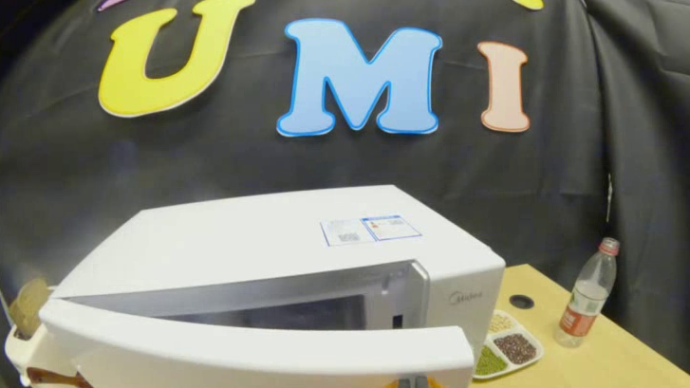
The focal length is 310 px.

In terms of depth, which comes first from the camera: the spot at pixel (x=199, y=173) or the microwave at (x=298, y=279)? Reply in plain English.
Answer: That's the microwave at (x=298, y=279).
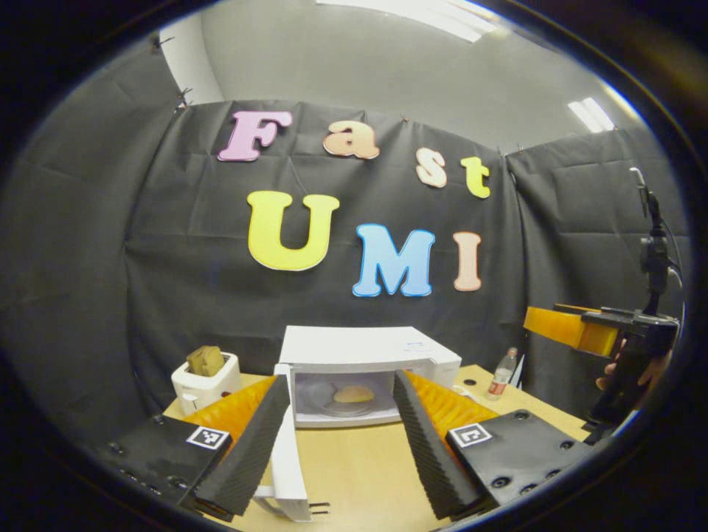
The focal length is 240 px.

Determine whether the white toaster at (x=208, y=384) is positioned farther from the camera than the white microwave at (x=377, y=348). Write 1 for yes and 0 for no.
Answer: 0
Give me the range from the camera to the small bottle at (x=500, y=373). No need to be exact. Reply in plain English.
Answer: About 606 millimetres from the camera.
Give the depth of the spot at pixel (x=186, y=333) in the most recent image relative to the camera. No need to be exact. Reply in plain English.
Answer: About 671 millimetres from the camera.
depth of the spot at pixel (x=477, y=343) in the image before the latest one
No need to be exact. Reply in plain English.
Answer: Roughly 248 millimetres from the viewpoint.
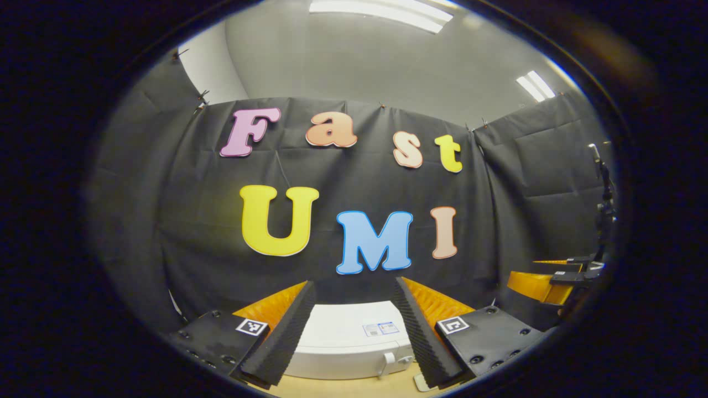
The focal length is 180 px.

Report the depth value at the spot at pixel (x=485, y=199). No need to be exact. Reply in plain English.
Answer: That's 874 millimetres.
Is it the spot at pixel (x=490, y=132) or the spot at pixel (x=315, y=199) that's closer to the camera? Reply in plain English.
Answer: The spot at pixel (x=315, y=199) is nearer.
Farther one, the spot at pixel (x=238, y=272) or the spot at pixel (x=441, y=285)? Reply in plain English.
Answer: It would be the spot at pixel (x=441, y=285).
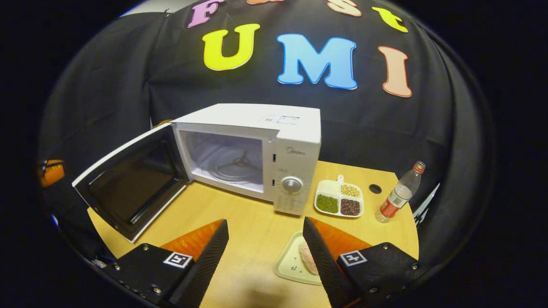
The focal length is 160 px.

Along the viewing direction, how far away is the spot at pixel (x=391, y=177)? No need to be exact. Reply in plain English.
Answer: 538 millimetres or so.
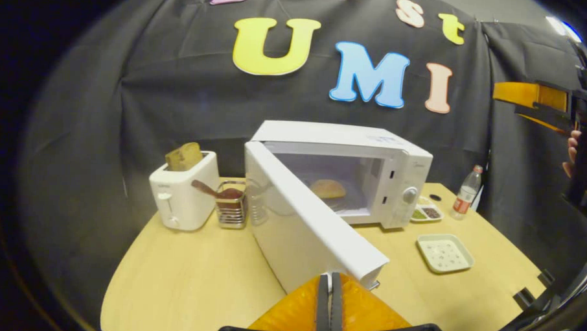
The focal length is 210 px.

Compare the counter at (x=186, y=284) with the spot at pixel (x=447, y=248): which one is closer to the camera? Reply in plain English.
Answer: It's the counter at (x=186, y=284).
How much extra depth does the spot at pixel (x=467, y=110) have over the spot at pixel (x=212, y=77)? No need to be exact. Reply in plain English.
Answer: My estimate is 113 millimetres.
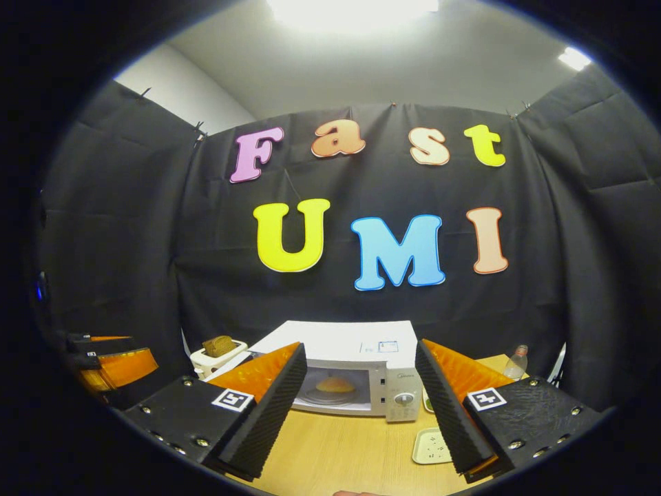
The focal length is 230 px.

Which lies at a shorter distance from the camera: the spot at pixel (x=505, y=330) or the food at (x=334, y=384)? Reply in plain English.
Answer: The nearer one is the food at (x=334, y=384).
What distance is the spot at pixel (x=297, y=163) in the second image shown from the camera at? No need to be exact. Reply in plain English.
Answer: Its depth is about 862 millimetres.
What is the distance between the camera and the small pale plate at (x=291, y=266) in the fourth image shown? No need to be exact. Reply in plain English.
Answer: The camera is 251 millimetres from the small pale plate at (x=291, y=266) in the fourth image shown.
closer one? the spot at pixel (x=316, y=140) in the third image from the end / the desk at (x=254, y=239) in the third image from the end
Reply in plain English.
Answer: the spot at pixel (x=316, y=140) in the third image from the end
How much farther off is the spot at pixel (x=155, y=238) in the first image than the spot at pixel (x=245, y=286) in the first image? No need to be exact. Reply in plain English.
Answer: Something like 89 millimetres.
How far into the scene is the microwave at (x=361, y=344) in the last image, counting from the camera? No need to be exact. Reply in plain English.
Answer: 486 millimetres, roughly.
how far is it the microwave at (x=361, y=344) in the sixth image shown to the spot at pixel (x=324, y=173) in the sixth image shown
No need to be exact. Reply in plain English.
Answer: They're about 715 millimetres apart.
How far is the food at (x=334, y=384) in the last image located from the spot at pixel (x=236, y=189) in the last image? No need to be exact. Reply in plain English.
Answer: The distance is about 930 millimetres.
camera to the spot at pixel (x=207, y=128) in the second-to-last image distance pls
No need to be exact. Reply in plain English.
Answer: About 749 millimetres.
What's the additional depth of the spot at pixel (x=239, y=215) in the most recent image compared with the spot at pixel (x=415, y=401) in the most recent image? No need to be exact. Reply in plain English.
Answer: 539 millimetres.
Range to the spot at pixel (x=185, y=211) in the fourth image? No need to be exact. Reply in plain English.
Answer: Approximately 364 millimetres.
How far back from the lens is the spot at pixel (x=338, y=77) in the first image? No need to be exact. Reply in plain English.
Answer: 585 millimetres from the camera.
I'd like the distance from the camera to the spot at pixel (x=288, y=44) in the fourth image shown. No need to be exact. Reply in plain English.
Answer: Roughly 503 millimetres.
